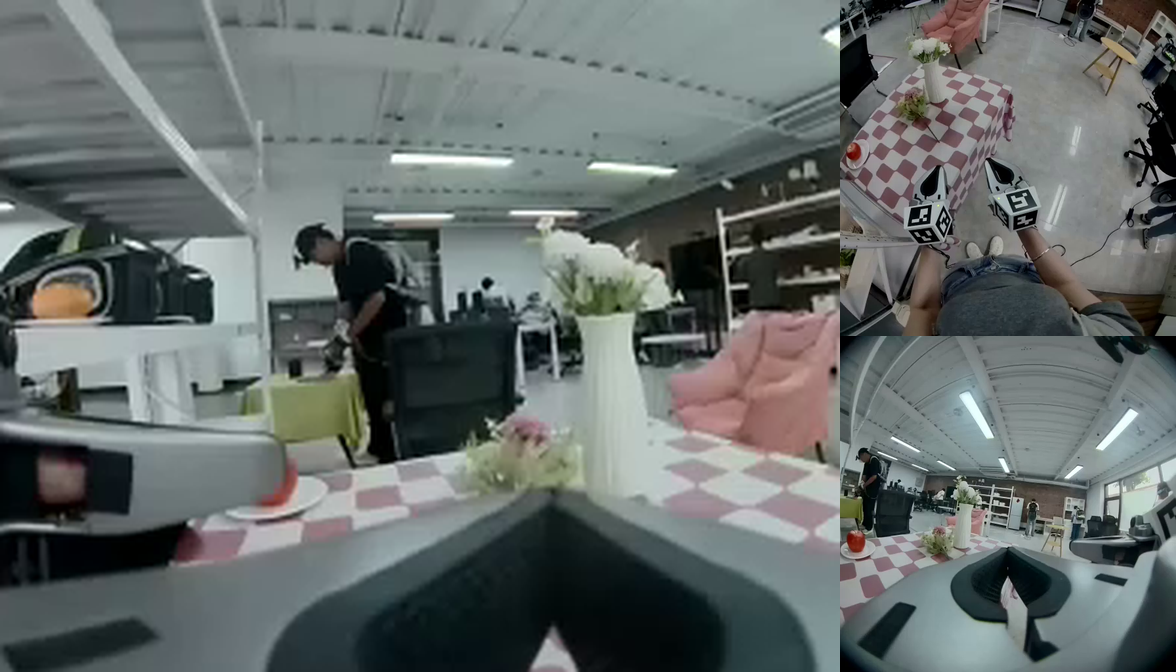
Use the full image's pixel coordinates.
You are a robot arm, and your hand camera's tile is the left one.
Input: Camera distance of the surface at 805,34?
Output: 205.9 centimeters.
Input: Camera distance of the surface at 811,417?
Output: 138.7 centimeters.
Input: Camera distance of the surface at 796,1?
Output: 176.3 centimeters.
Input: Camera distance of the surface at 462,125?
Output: 426.4 centimeters.
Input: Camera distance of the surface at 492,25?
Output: 258.5 centimeters.
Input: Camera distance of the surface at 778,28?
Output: 208.9 centimeters.
